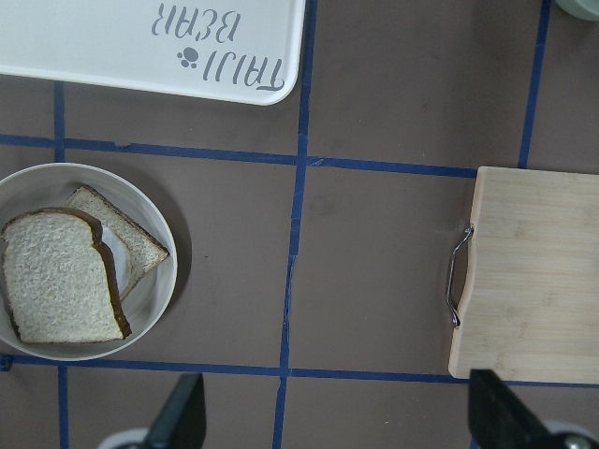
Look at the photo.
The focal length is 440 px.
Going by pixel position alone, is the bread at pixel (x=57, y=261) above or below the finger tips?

above

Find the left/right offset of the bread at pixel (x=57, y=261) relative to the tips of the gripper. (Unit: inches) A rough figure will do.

10 in to the left

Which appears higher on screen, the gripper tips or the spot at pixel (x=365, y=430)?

the gripper tips

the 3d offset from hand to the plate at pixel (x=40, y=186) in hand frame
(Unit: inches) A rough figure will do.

11 in to the left, 3 in up, 11 in forward

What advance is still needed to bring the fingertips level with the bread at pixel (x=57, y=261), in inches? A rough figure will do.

about 10 in

